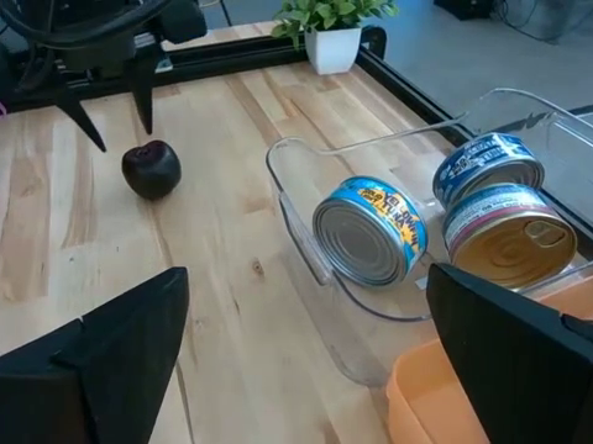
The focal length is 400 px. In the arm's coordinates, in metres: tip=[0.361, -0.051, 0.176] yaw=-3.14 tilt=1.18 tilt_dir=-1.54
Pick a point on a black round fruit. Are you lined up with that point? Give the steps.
Black round fruit: at (151, 162)
Where the gripper would land if lowered vertically: below the picture
Error right in the picture ≈ -0.141 m
Error up in the picture ≈ 0.247 m
Picture right, in the arm's axes = (cos(yaw), sin(yaw)) = (cos(-3.14), sin(-3.14)) = (-1.000, -0.002)
Picture up, in the arm's axes = (-sin(yaw), cos(yaw)) = (0.002, -1.000)
Move = error right × picture right + error up × picture up = -0.141 × (-1.000, -0.002) + 0.247 × (0.002, -1.000) = (0.141, -0.247) m
New position = tip + move = (0.361, -0.051) + (0.141, -0.247) = (0.502, -0.298) m
Distance to move = √(0.141² + (-0.247)²) = 0.284 m
Lined up (within 0.02 m)? 0.284 ≥ 0.02, so no
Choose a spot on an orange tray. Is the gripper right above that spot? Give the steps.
Orange tray: at (431, 412)
Where the gripper would land if lowered vertically: below the picture
Error right in the picture ≈ 0.079 m
Error up in the picture ≈ 0.037 m
Picture right, in the arm's axes = (cos(yaw), sin(yaw)) = (cos(-3.14), sin(-3.14)) = (-1.000, -0.002)
Picture up, in the arm's axes = (-sin(yaw), cos(yaw)) = (0.002, -1.000)
Move = error right × picture right + error up × picture up = 0.079 × (-1.000, -0.002) + 0.037 × (0.002, -1.000) = (-0.079, -0.037) m
New position = tip + move = (0.361, -0.051) + (-0.079, -0.037) = (0.282, -0.088) m
Distance to move = √((-0.079)² + (-0.037)²) = 0.087 m
Lined up (within 0.02 m)? 0.087 ≥ 0.02, so no
